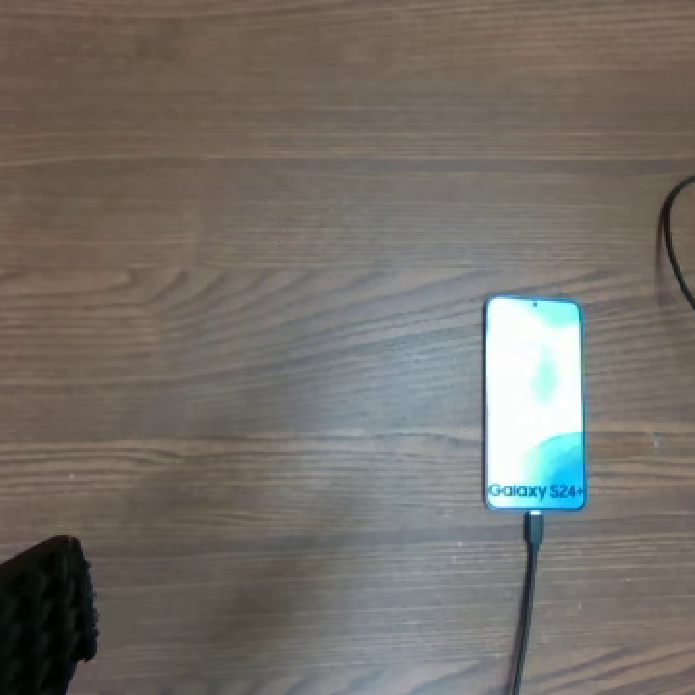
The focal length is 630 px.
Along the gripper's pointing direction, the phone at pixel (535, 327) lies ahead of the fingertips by 36.2 cm.
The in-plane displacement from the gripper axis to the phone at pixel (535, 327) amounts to 10.7 cm right and 12.2 cm down.
